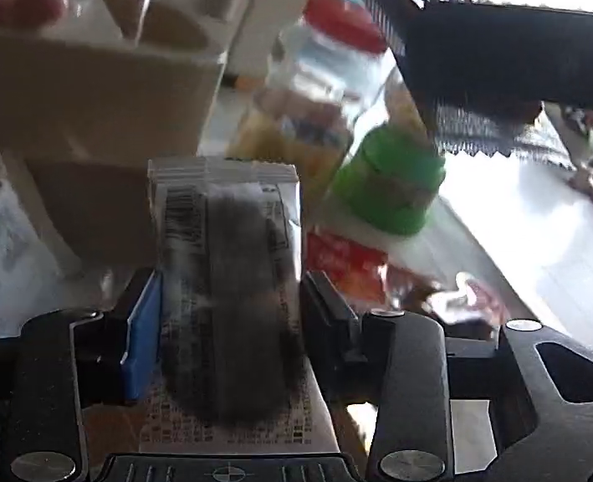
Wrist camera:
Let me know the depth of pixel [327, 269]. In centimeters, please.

40.3 centimeters or so.

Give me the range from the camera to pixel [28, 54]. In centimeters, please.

The camera is 27.5 centimeters from pixel [28, 54].

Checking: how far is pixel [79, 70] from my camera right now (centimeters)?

29.4 centimeters.

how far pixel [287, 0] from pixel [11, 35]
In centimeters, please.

Straight line: 146.7 centimeters.

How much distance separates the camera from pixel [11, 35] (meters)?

Close to 0.266 meters.

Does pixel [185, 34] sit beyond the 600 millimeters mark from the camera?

nope

